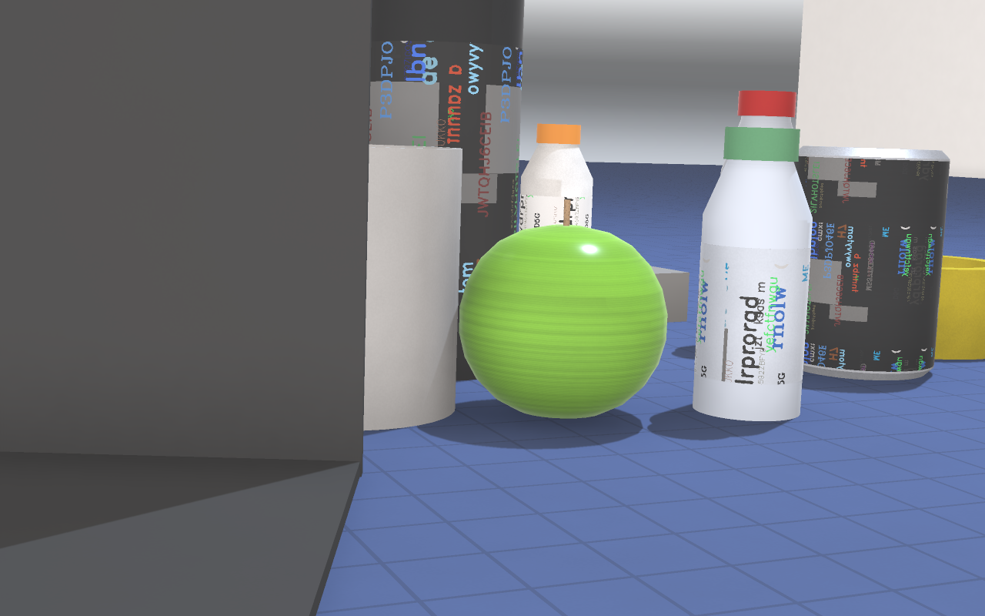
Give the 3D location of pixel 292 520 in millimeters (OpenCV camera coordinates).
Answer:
(-54, 58, 357)

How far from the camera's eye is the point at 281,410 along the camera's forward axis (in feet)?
1.381

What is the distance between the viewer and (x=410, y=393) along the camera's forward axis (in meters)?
0.497

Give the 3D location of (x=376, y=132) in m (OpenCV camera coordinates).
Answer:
(-0.052, -0.079, 0.587)

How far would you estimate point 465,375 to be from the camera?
0.595 metres

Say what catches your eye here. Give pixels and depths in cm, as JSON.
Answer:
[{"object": "can", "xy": [873, 259], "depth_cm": 61.8}]

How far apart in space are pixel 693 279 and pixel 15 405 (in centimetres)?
71.0

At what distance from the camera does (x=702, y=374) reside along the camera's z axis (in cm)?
54.0

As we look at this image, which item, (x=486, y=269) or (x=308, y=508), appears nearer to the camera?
(x=308, y=508)

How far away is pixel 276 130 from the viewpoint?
0.409 m

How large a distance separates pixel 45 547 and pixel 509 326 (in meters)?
0.206

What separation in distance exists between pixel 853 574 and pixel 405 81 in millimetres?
317

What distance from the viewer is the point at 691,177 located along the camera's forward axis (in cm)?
390.1

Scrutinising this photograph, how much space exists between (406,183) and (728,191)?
0.438 ft

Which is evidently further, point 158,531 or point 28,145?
point 28,145

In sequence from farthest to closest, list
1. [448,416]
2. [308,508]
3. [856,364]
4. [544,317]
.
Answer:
[856,364]
[448,416]
[544,317]
[308,508]

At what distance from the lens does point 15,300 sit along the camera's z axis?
415 mm

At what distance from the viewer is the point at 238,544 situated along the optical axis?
1.101 feet
